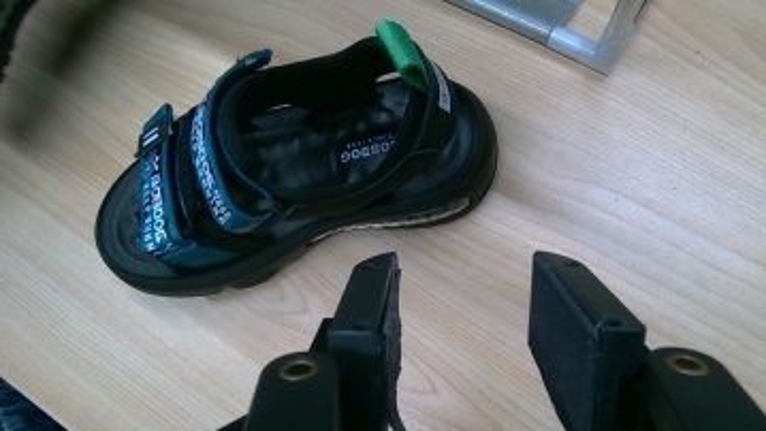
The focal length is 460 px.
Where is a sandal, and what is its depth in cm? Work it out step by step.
Pixel: (329, 144)
Edges: (96, 220), (475, 96)
Size in pixels = √((475 - 96)² + (220 - 96)²) = 399 px
Real size ≈ 18.3 cm
Depth = focal length × real size / size in pixels = 460 × 18.3 / 399 = 21.1 cm
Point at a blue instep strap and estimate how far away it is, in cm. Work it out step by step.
Pixel: (178, 250)
Edges: (140, 139), (193, 264)
Size in pixels = √((193 - 140)² + (264 - 139)²) = 136 px
Real size ≈ 5.8 cm
Depth = focal length × real size / size in pixels = 460 × 5.8 / 136 = 19.6 cm
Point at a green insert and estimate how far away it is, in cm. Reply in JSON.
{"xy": [393, 35], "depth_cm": 14.2}
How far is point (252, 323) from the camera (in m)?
0.235
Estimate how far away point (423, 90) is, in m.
0.156
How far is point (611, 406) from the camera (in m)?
0.075
